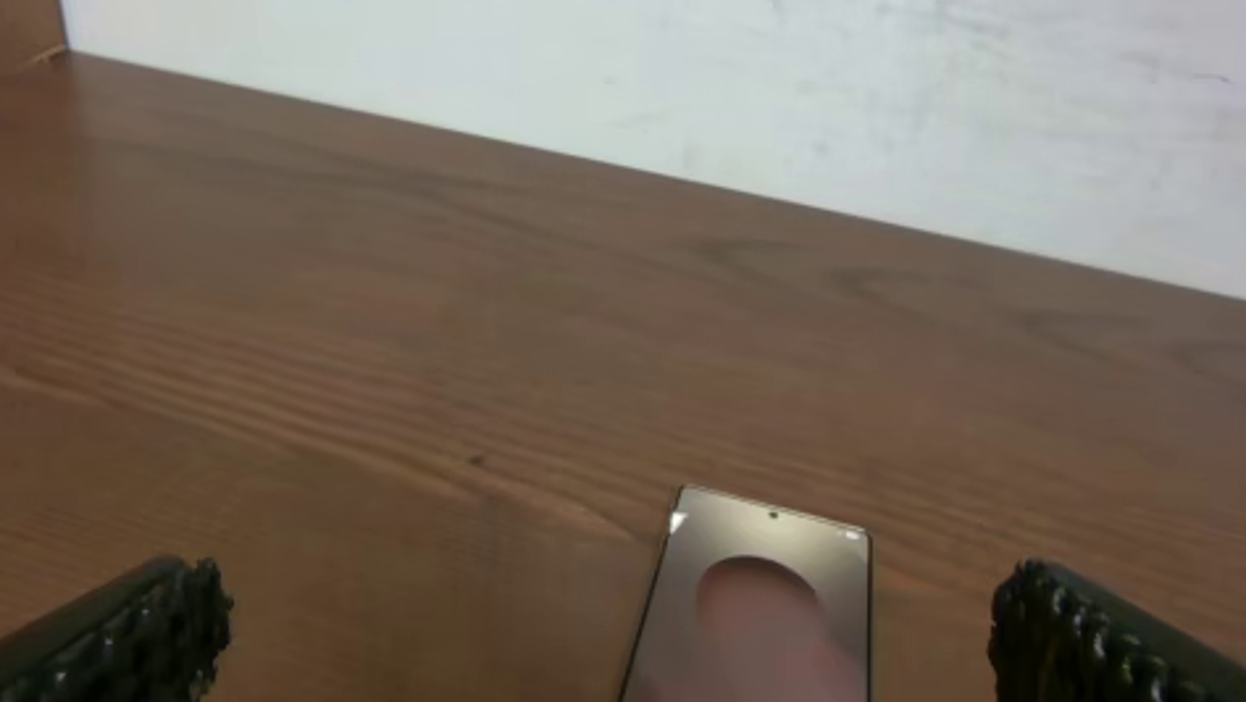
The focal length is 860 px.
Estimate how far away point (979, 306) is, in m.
0.53
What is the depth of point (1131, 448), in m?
0.42
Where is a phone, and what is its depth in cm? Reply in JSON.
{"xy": [747, 698], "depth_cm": 27.6}
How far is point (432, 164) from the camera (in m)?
0.59
